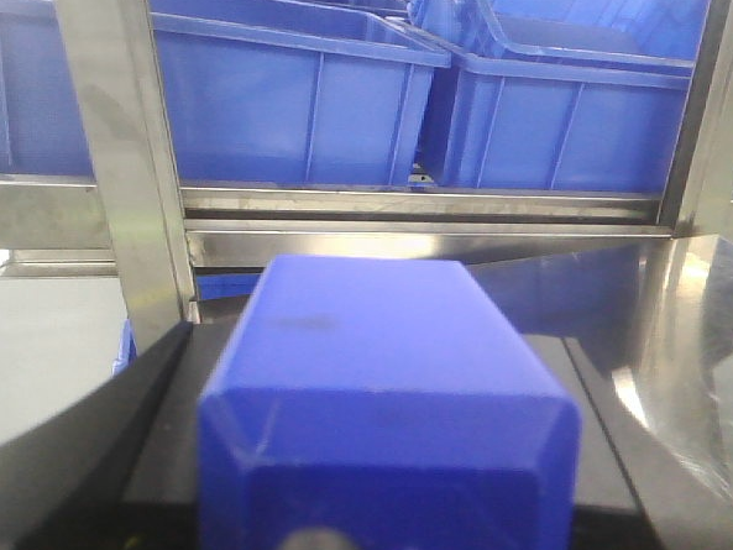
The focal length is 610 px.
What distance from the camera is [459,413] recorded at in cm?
7.1

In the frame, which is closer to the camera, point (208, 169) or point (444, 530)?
point (444, 530)

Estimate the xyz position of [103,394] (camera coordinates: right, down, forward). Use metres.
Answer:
(-0.038, 0.017, 0.089)

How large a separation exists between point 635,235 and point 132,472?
74.2 cm

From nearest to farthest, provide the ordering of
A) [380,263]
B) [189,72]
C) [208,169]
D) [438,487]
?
[438,487] < [380,263] < [189,72] < [208,169]

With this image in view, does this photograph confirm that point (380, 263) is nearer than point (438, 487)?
No

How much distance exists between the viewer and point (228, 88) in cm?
59.8

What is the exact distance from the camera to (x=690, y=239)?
28.39 inches

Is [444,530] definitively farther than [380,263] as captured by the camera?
No

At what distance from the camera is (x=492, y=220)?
2.330 feet

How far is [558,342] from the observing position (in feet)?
0.349

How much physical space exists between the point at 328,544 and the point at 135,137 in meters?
0.497

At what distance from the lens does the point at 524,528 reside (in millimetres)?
68

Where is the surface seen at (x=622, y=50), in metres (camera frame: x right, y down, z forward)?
(0.414, -0.365, 0.981)

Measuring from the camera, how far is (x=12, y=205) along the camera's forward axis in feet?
1.817

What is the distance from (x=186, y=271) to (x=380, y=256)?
0.198 meters

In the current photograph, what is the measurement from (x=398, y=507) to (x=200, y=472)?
0.074 ft

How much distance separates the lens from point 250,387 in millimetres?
69

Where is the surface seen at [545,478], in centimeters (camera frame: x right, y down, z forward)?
(1.9, 2.2, 6.6)

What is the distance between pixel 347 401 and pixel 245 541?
18 mm

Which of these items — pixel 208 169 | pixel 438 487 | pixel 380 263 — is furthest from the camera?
pixel 208 169

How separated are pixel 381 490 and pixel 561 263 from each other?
2.104 ft

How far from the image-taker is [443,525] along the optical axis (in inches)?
2.71
